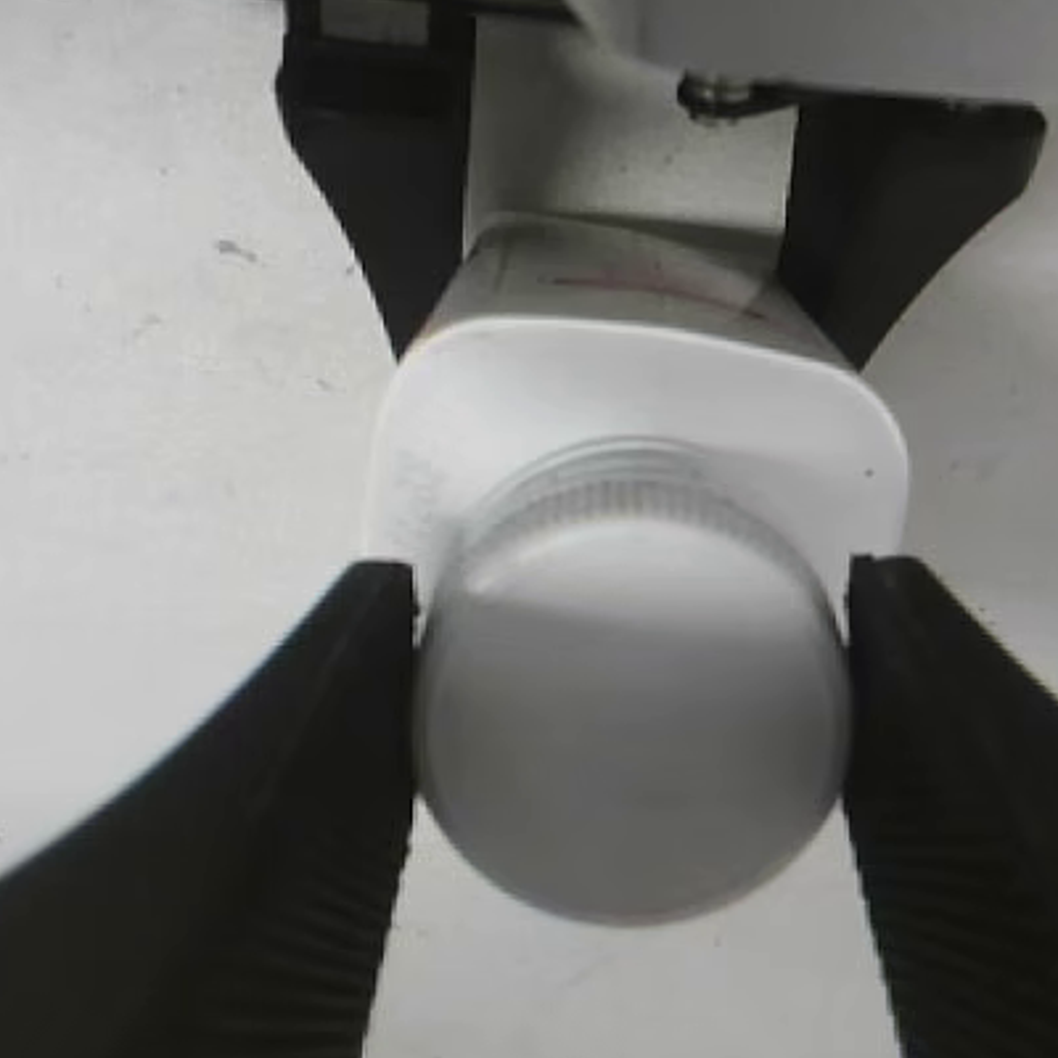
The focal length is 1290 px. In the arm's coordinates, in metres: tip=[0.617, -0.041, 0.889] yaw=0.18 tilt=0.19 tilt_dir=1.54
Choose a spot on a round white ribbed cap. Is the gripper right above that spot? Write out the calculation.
Round white ribbed cap: pixel (630, 699)
Where the gripper would land: (636, 663)
Error right in the picture ~ -0.001 m
Error up in the picture ~ 0.002 m
Picture right, in the arm's axes = (cos(yaw), sin(yaw)) = (cos(0.18), sin(0.18)) = (0.984, 0.179)
Picture up, in the arm's axes = (-sin(yaw), cos(yaw)) = (-0.179, 0.984)
Move = error right * picture right + error up * picture up = -0.001 * (0.984, 0.179) + 0.002 * (-0.179, 0.984) = (-0.001, 0.002) m
Goal = tip + move = (0.617, -0.041) + (-0.001, 0.002) = (0.616, -0.039) m
Length of the move = sqrt((-0.001)**2 + 0.002**2) = 0.002 m
Lined up (within 0.02 m)? 0.002 < 0.02, so yes
